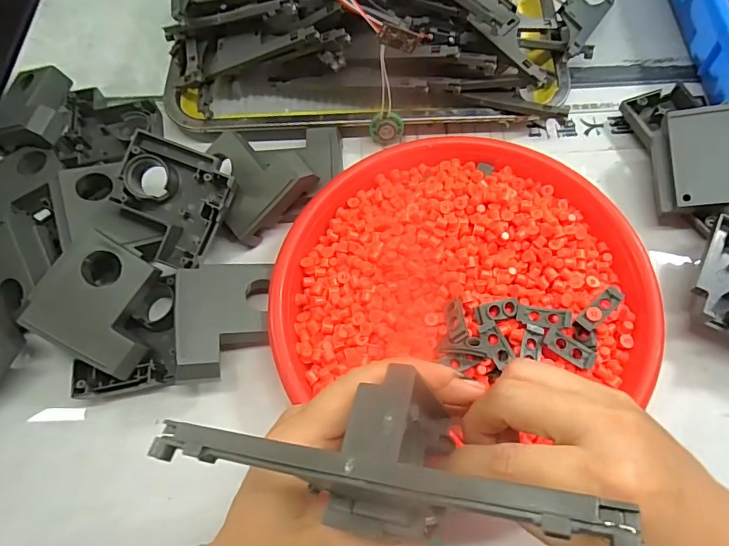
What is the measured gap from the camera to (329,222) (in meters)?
0.36

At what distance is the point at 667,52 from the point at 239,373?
0.47 m

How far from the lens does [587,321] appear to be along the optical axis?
29.8cm

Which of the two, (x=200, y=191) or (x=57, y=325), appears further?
(x=200, y=191)

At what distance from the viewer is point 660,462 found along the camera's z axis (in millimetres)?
161

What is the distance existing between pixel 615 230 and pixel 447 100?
0.577ft

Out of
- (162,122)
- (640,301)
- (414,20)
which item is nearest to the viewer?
(640,301)

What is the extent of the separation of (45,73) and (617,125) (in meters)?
0.49

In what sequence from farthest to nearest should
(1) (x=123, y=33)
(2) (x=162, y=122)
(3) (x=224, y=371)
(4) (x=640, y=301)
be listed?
(1) (x=123, y=33)
(2) (x=162, y=122)
(3) (x=224, y=371)
(4) (x=640, y=301)

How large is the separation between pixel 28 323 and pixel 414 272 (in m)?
0.25

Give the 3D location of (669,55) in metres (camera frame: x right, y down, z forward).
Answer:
(0.284, -0.203, 0.419)

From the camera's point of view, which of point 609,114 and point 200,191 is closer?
point 200,191

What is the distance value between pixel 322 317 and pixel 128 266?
0.432 feet

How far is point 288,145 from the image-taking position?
386 mm

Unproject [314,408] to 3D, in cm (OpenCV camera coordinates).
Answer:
(-1.9, 5.3, 18.4)

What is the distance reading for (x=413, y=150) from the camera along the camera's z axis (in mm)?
366

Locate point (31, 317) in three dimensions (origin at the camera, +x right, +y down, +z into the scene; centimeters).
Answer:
(-21.1, 2.9, 31.7)

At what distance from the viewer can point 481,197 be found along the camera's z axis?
0.34m

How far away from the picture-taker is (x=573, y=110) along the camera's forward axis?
1.330ft

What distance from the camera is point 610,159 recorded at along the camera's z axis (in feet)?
1.25

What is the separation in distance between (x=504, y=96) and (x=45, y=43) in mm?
453

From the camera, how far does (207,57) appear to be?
413 mm

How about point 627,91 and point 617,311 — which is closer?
point 617,311
